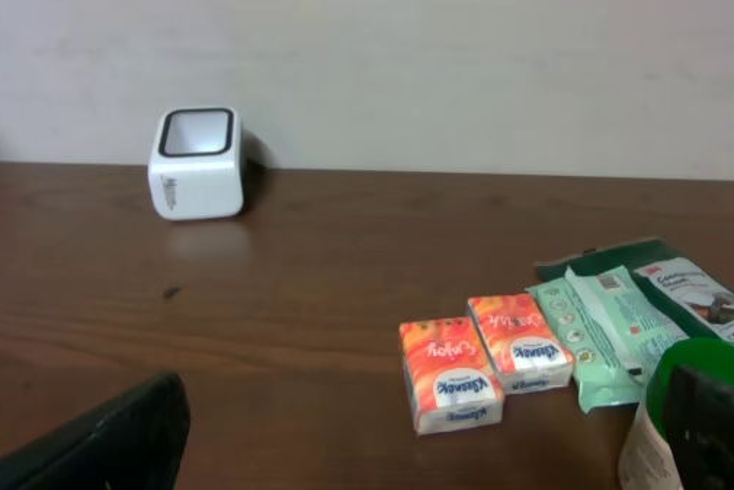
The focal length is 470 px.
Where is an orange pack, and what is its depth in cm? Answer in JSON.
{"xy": [452, 384], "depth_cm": 28.1}
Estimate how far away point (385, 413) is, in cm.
29.5
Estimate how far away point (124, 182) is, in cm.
57.7
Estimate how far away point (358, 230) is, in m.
0.490
